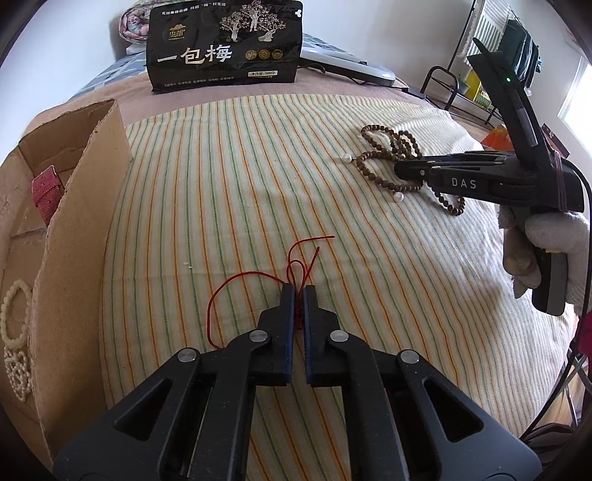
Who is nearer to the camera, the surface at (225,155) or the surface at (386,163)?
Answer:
surface at (225,155)
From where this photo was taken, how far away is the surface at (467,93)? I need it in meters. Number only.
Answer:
1.271
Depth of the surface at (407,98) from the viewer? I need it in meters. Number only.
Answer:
0.376
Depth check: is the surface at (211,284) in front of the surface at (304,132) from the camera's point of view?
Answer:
Yes
